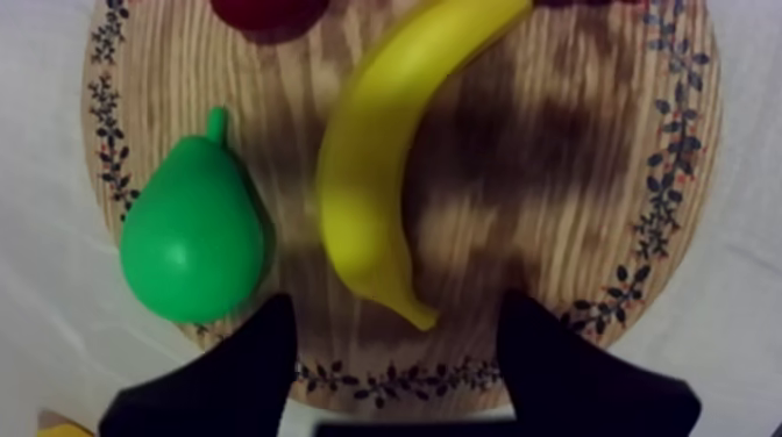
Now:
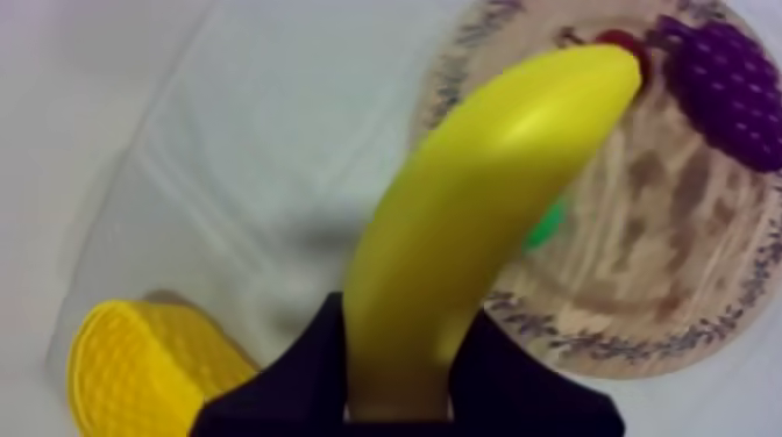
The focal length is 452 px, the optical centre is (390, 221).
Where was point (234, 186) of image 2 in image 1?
[22, 305]
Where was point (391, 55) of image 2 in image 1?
[53, 114]
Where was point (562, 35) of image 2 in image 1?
out of view
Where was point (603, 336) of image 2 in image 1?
[422, 369]
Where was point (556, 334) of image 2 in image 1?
[357, 382]
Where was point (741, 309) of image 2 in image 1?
[643, 267]
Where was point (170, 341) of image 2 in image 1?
out of view
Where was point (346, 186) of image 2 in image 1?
[84, 277]
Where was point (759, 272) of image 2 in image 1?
[658, 201]
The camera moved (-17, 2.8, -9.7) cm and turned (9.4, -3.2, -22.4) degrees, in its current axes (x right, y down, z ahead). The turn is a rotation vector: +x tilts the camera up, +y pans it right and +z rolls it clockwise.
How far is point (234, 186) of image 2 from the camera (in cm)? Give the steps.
Match in image 1: (22, 305)
Lens distortion: too large to triangulate
Estimated depth ≈ 39.3 cm
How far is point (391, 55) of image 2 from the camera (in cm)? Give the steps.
Match in image 1: (53, 114)
Lens distortion: too large to triangulate
Estimated depth ≈ 34.7 cm
